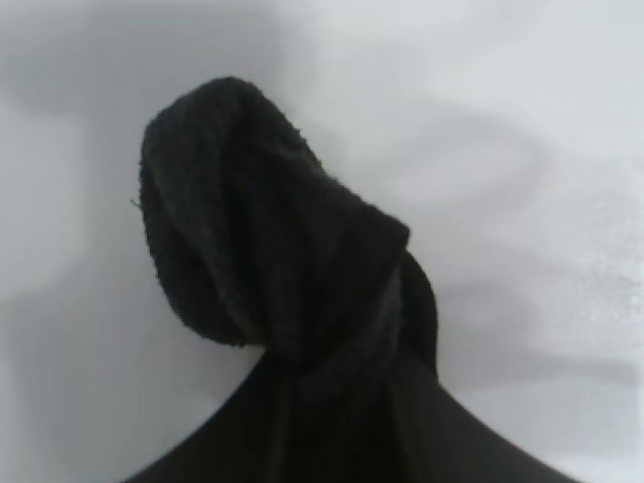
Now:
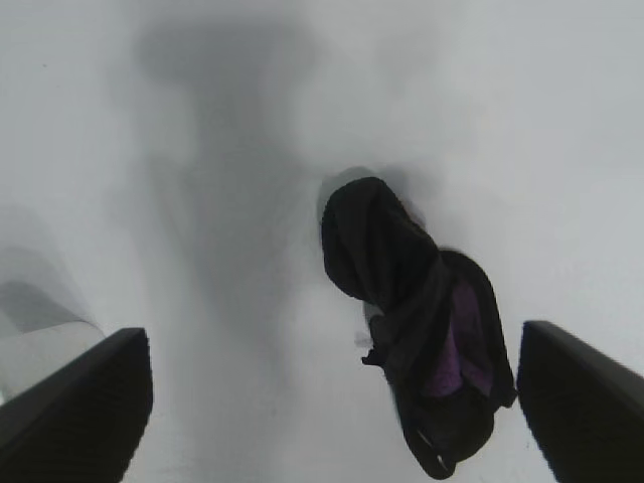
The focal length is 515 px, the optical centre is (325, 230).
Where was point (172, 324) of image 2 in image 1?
out of view
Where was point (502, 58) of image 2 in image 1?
out of view
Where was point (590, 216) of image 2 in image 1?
out of view
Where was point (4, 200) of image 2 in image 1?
out of view
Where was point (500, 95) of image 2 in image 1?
out of view
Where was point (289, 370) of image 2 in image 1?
out of view
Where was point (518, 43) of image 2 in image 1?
out of view
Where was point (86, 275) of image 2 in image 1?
out of view
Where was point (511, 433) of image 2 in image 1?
out of view
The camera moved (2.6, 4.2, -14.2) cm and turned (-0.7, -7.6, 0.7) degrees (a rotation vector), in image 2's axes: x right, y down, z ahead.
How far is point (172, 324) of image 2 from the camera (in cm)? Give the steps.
Same point in image 1: out of view, so can't triangulate
Depth ~ 28.9 cm
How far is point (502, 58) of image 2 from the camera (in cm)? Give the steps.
Same point in image 1: out of view, so can't triangulate
Depth ~ 23.0 cm
